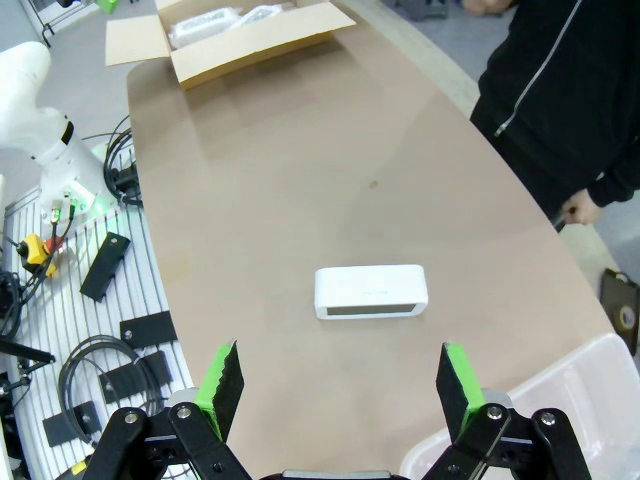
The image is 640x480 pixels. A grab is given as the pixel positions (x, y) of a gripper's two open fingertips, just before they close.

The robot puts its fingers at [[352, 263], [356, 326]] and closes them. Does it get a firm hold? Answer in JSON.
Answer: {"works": true}

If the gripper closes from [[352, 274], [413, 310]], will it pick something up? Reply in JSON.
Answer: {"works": false, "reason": "too_narrow"}

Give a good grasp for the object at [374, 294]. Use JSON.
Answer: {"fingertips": [[360, 325], [369, 263]]}

